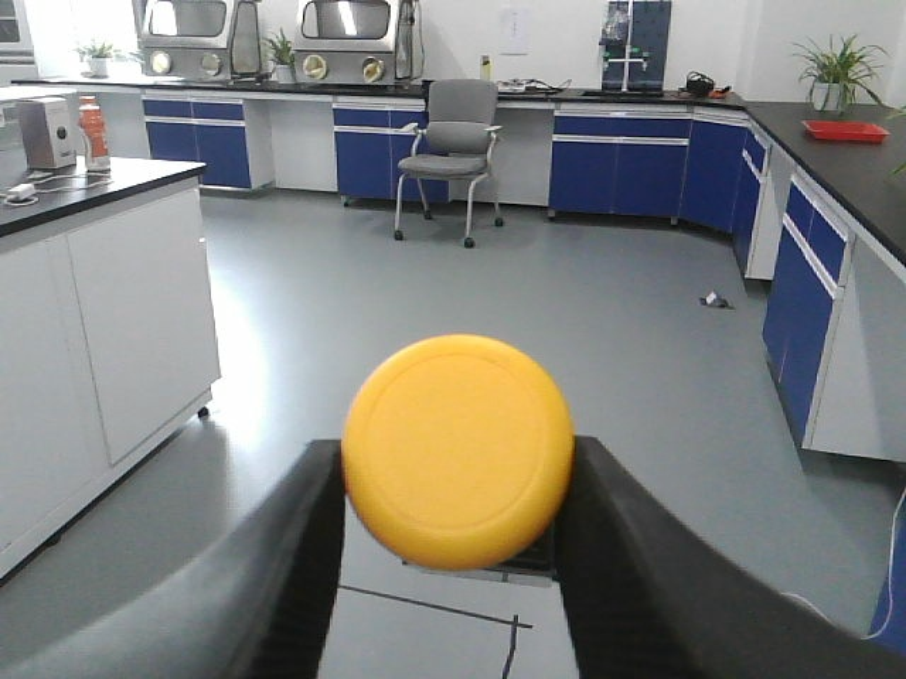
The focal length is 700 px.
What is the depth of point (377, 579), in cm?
155.9
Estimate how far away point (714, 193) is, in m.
4.006
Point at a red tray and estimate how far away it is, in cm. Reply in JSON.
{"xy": [838, 130], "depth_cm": 257.5}
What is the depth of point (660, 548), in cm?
8.4
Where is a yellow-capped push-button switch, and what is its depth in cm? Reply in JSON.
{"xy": [457, 437], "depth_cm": 11.1}
